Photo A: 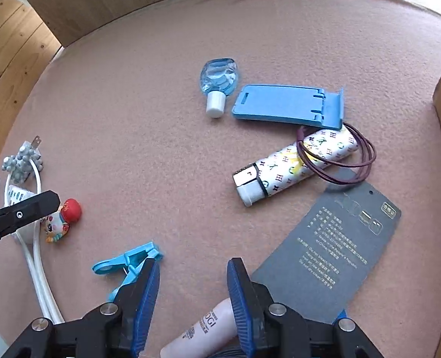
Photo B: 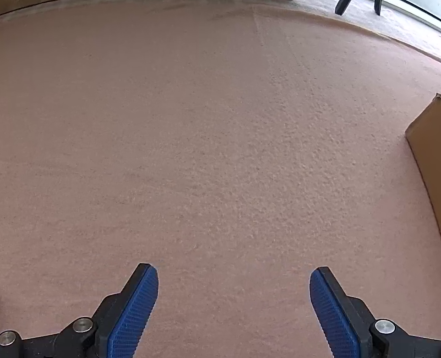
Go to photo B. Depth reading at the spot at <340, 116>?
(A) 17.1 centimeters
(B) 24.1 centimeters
B
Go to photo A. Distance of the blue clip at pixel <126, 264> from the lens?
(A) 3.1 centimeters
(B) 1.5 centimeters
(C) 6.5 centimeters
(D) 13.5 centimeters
D
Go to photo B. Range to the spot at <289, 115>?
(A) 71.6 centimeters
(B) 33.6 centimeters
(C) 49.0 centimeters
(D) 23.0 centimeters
D
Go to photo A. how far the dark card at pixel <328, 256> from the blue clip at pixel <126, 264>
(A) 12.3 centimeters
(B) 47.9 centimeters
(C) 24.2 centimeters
A
